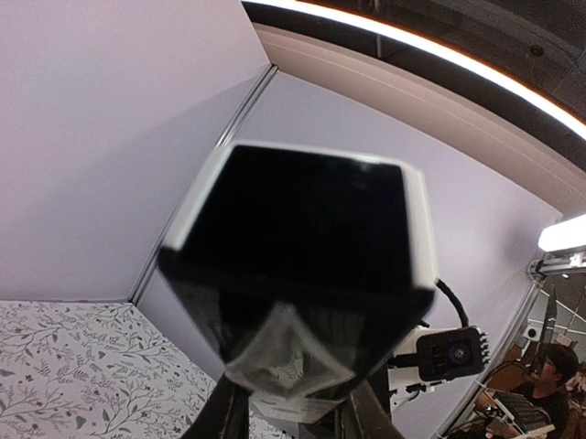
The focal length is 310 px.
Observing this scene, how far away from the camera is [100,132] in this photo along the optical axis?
58.5 centimetres

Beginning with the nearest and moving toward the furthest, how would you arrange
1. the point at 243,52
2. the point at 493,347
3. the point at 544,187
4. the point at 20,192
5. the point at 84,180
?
the point at 20,192, the point at 84,180, the point at 493,347, the point at 243,52, the point at 544,187

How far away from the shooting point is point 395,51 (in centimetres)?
237.2

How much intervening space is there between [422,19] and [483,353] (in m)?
2.612

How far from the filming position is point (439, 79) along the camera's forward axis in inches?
88.28

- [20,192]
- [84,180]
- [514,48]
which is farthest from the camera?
[514,48]

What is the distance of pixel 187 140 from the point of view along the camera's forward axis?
0.854 m

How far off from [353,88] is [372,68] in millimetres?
245

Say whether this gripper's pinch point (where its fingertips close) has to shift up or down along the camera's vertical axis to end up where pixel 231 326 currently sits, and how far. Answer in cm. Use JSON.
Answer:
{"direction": "up", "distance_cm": 3.3}

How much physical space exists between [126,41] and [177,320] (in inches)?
31.41

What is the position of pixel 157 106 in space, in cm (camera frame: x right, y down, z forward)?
(-32.6, -26.8, 69.2)

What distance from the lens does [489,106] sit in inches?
82.93

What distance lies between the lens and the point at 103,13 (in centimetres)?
43.8

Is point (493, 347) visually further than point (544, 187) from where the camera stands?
No

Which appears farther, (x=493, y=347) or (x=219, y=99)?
(x=219, y=99)

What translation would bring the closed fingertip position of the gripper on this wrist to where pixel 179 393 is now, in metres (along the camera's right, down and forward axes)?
(-0.267, 0.379, 0.545)

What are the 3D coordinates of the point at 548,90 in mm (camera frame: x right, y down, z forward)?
(1986, -963, 1696)

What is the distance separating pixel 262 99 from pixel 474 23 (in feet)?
6.324

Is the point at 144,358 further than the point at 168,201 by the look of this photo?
No

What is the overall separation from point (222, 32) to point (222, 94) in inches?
7.77

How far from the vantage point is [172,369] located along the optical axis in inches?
28.38

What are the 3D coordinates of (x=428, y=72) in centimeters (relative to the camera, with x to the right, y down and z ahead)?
(116.9, -120.4, 227.4)

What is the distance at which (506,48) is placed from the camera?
1719 mm

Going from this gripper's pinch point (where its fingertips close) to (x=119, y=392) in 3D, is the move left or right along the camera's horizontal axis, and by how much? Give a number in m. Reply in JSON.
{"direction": "left", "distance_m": 0.357}

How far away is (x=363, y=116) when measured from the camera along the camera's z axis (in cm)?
89.3

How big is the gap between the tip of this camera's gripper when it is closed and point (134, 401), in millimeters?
630

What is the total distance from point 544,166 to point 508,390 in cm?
204.7
